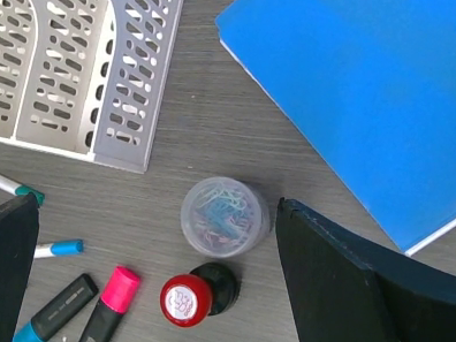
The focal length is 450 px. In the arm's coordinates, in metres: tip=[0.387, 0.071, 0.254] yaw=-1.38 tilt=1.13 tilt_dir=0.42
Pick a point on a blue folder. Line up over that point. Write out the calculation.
Blue folder: at (384, 35)
Where the gripper would land: (282, 230)
Gap right in the image ≈ 0.084 m
Gap up in the image ≈ 0.146 m
Image right, in the arm's axes = (cos(yaw), sin(yaw)) = (cos(-1.38), sin(-1.38)) = (0.190, -0.982)
Image up, in the arm's axes = (-sin(yaw), cos(yaw)) = (0.982, 0.190)
Move = gap right × image right + gap up × image up = 0.084 × (0.190, -0.982) + 0.146 × (0.982, 0.190) = (0.159, -0.055) m
New position = tip + move = (0.387, 0.071) + (0.159, -0.055) = (0.546, 0.016) m
Length of the move = √(0.159² + (-0.055)²) = 0.168 m
Lined up already (within 0.02 m)? 0.168 ≥ 0.02, so no
